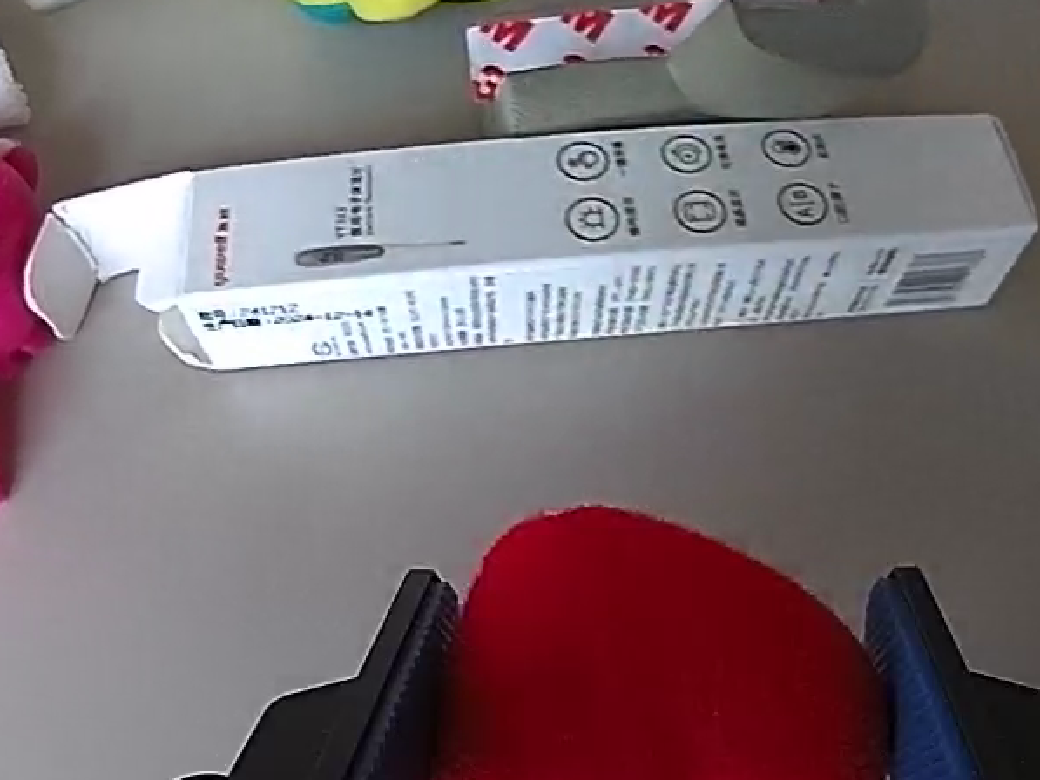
Q: Is the long white carton near <542, 239> too wide to fit between gripper fingers opened all the way to 70 millimetres? Return a boolean.
A: False
Q: Moving the red heart-shaped plush so it sits at the long white carton near <542, 239>: farther from the camera, or closer to the camera?
A: Farther
Q: In this photo, would you say the red heart-shaped plush is down or up from the long white carton near <542, 239>?
A: Down
